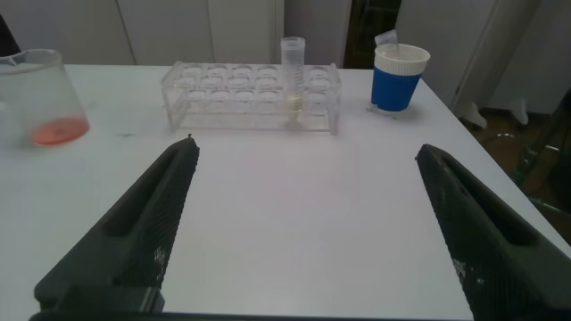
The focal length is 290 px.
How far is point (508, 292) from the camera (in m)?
0.071
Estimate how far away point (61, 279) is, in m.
0.064
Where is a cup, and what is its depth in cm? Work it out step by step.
Position in the image: (401, 59)
Opposite edges: (398, 110), (403, 45)
Span in the image = √((403 − 398)² + (110 − 45)²) = 65 px
True span ≈ 9.8 cm
Depth = focal length × true span / span in the image = 290 × 9.8 / 65 = 43.7 cm
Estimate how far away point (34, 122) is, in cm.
36.5
